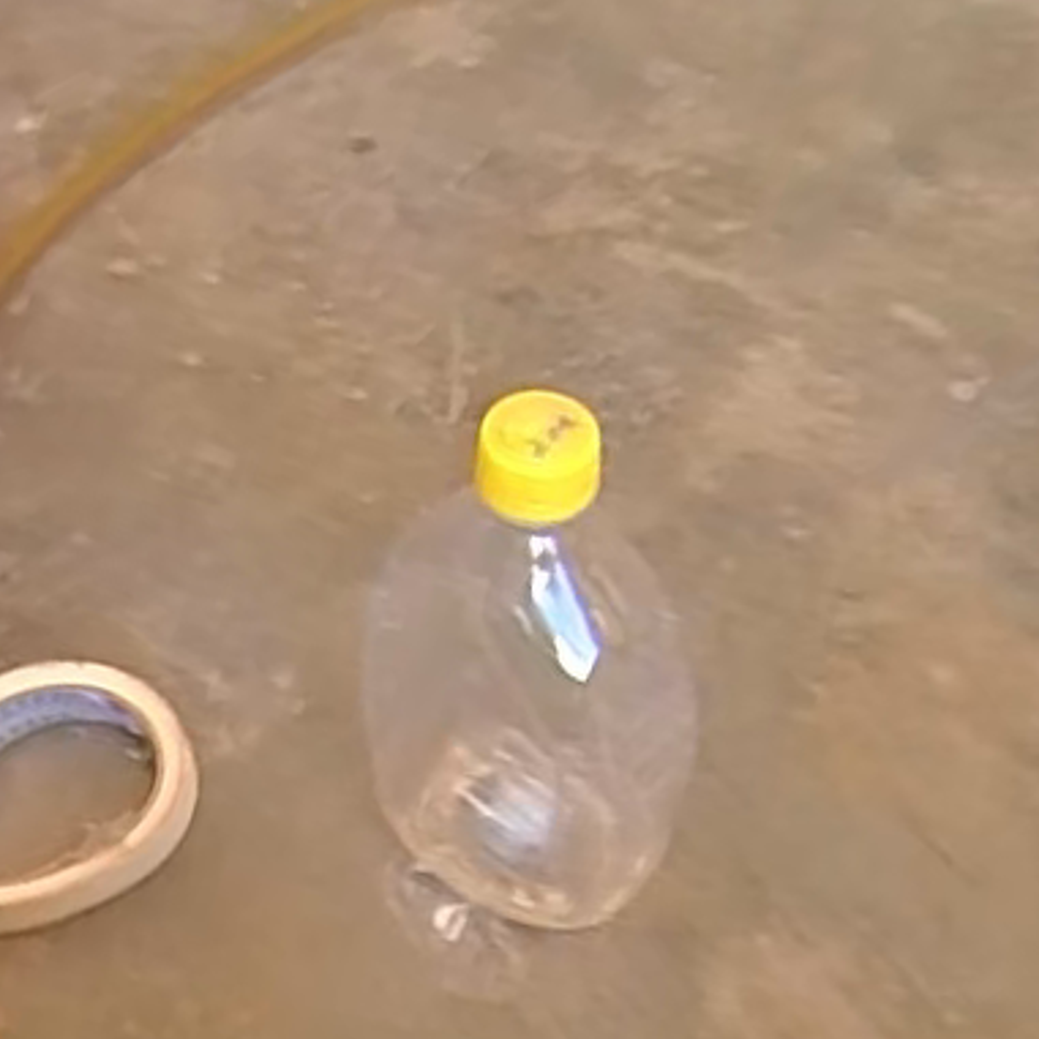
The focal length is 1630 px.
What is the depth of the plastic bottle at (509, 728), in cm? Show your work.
Edge pixels: (494, 400), (587, 929)
Physical size ~ 15.6 cm
Size in the image = sqrt((587 - 494)**2 + (929 - 400)**2) = 537 px
Depth = focal length * physical size / size in the image = 1630 * 15.6 / 537 = 47.4 cm
